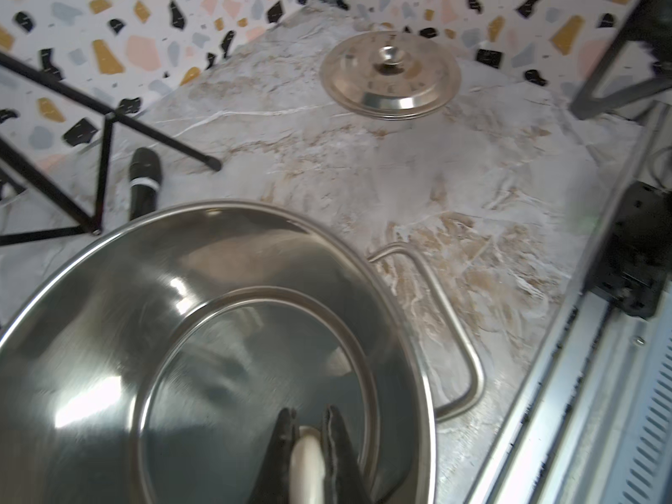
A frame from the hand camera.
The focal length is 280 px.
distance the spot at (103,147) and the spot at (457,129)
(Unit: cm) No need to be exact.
52 centimeters
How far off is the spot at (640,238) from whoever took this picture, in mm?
The spot at (640,238) sits about 386 millimeters away.
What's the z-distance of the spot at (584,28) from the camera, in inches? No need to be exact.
I'd estimate 22 inches.
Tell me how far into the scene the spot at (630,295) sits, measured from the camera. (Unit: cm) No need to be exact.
Roughly 36 centimeters.
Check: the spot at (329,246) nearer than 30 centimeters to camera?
yes
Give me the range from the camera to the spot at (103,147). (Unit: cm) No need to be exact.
The camera is 32 centimeters from the spot at (103,147).
